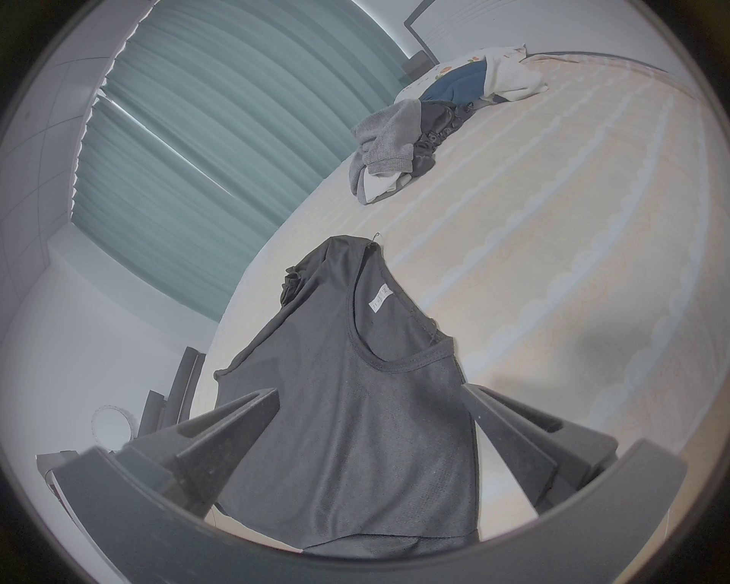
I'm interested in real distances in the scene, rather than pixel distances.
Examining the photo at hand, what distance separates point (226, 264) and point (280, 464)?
2.119m

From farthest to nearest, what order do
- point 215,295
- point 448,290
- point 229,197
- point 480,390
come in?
point 215,295, point 229,197, point 448,290, point 480,390

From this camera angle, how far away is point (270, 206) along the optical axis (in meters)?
1.492

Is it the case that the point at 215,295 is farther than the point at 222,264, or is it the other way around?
the point at 215,295

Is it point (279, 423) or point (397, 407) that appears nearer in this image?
point (397, 407)

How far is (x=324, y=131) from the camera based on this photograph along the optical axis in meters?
1.180

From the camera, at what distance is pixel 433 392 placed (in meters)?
0.130

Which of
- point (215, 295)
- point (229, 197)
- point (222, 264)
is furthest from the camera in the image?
point (215, 295)

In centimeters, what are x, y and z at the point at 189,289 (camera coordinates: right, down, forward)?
(-205.5, -2.6, 184.0)

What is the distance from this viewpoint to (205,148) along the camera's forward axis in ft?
3.382

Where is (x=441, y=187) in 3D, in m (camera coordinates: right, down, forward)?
(0.113, -0.152, 0.255)

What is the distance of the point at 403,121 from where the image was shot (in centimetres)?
29.9

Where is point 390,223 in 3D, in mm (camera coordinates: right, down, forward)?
(41, -108, 298)

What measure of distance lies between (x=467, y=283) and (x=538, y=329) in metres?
0.070

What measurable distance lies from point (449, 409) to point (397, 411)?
0.043 metres

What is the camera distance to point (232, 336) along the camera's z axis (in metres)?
0.642

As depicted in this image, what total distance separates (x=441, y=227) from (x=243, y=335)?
597 mm

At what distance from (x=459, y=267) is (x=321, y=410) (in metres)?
0.204

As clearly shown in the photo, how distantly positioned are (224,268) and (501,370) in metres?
2.317

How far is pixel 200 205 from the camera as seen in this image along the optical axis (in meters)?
1.322

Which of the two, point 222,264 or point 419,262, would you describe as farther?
point 222,264

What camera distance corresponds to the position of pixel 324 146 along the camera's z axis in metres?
1.253

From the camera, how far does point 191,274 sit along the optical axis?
1.736m
